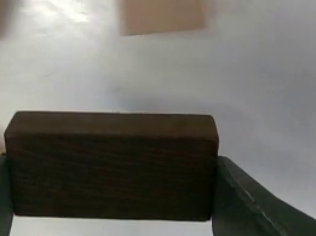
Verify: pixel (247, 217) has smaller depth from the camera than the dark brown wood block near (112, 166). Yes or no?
yes
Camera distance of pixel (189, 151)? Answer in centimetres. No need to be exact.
13 centimetres
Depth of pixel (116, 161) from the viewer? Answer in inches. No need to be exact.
5 inches
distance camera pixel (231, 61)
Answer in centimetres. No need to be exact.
20 centimetres
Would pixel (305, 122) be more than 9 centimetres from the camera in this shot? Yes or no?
yes
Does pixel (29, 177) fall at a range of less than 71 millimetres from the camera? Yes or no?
no
